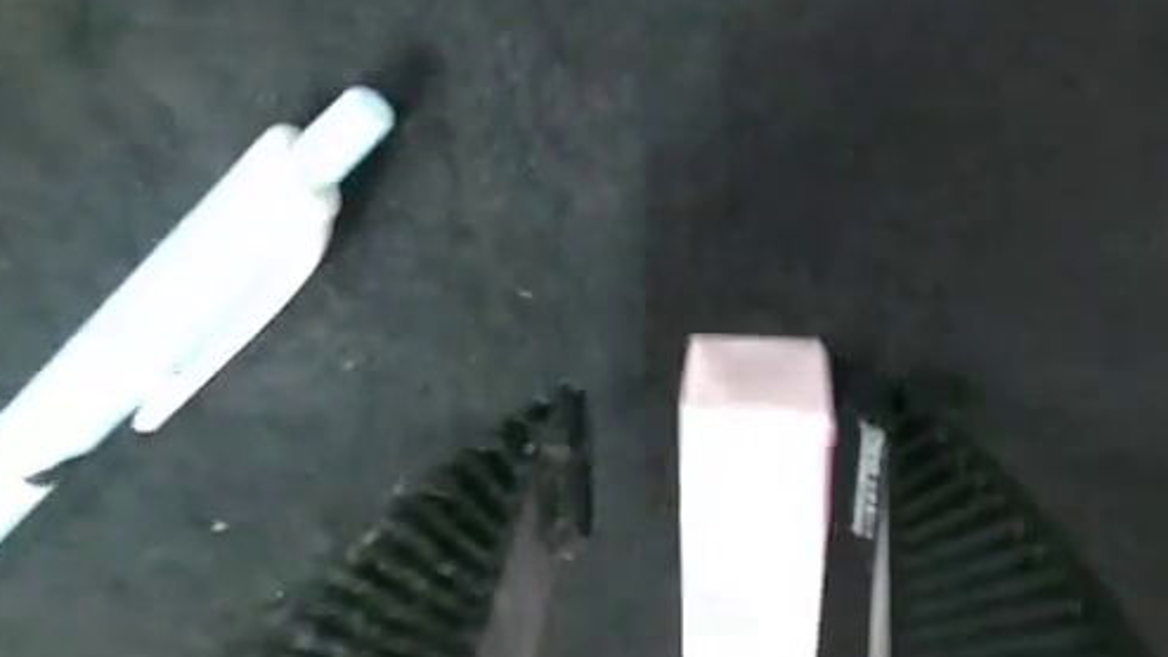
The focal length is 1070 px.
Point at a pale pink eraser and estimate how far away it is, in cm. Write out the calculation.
Location: (757, 544)
Endpoints: (682, 556), (823, 556)
Size in pixels = 823 - 682 = 141 px
Real size: about 1.6 cm
Depth = focal length * real size / size in pixels = 1070 * 1.6 / 141 = 12.1 cm
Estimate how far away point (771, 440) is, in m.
0.12
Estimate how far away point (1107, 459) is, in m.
0.13
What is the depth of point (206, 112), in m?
0.12
